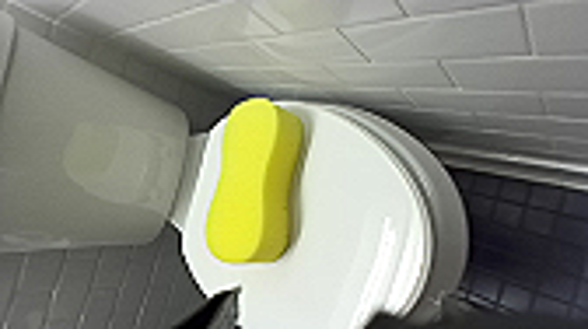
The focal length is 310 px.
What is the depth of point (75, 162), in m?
0.552
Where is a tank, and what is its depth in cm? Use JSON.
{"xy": [89, 159], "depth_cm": 56.9}
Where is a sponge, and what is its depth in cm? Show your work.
Position in the image: (253, 180)
Edge pixels: (244, 260), (267, 100)
Size in pixels = √((267 − 244)² + (260 − 100)²) = 162 px
True size ≈ 22.3 cm
Distance from the camera = focal length × true size / size in pixels = 310 × 22.3 / 162 = 42.7 cm
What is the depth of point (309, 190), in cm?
43.1
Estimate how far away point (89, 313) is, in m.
0.818
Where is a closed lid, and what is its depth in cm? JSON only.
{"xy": [351, 236], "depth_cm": 37.5}
